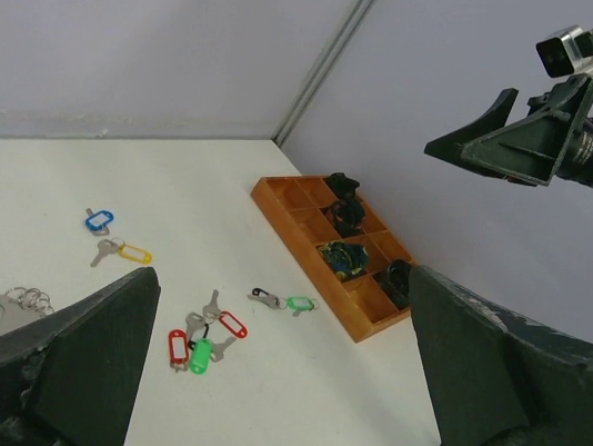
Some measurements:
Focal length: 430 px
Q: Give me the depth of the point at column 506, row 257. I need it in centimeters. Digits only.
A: 82.5
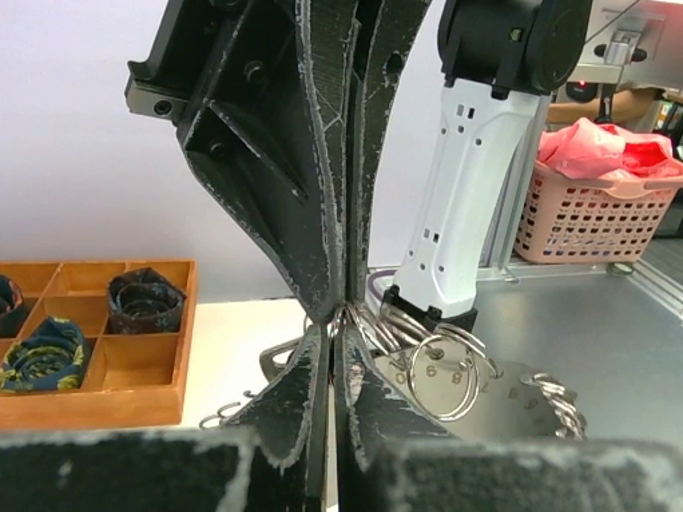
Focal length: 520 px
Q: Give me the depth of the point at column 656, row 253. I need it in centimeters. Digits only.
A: 265.2
